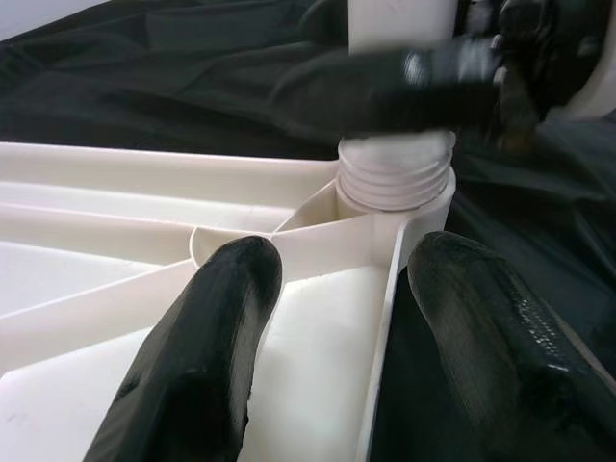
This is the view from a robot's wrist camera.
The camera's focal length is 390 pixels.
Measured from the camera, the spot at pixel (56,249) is 0.226 meters away.
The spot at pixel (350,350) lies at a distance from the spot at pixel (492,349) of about 0.104 meters.
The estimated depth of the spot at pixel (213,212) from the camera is 0.235 meters.
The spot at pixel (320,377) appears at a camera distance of 0.155 meters.
